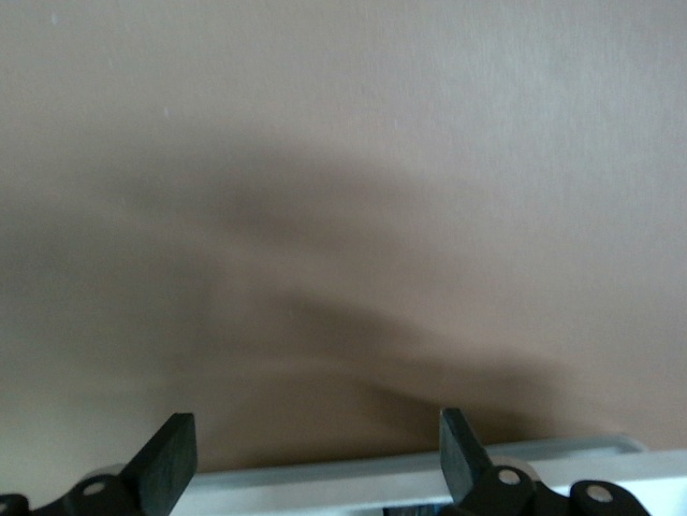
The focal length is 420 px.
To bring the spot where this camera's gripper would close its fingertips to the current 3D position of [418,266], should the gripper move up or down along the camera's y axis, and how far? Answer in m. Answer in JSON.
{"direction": "up", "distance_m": 0.061}

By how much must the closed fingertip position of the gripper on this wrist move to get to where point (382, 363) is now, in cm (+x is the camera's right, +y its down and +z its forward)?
(2.9, -0.9, 5.7)

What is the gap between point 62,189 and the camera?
215 mm

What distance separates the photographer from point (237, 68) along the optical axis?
0.613 ft

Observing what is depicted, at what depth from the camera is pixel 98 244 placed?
222mm

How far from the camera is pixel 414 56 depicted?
17.6cm

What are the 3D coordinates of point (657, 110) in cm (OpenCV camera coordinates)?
(12.8, -6.3, 17.0)

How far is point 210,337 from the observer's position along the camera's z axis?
0.23m

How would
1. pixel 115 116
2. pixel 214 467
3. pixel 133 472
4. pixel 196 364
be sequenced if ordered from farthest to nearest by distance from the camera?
pixel 214 467, pixel 196 364, pixel 115 116, pixel 133 472

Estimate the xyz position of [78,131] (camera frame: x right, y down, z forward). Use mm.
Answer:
(-133, -65, 205)

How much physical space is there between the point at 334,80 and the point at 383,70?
2.2 centimetres

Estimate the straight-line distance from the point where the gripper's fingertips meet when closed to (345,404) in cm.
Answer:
7.0

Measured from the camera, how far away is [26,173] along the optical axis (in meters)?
0.21

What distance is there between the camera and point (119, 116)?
0.657ft

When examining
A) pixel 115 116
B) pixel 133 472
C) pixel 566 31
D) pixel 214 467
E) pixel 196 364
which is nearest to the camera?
pixel 133 472

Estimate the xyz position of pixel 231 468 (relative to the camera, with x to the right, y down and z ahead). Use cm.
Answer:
(-7.1, 12.7, 25.6)

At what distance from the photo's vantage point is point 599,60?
16.8 centimetres

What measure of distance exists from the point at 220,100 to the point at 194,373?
0.15 metres

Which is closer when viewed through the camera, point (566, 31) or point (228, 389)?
point (566, 31)

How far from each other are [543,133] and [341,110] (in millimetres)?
88

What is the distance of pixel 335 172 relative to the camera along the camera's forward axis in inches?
7.67

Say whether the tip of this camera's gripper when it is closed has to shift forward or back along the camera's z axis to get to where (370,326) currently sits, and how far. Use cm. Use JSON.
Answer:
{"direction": "forward", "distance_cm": 5.1}

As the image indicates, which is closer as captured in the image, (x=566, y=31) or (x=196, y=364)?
(x=566, y=31)

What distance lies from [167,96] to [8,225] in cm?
12.1

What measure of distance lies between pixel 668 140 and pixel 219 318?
0.741 ft

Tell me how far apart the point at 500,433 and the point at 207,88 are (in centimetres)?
23.0

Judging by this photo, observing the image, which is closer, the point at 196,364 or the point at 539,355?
the point at 539,355
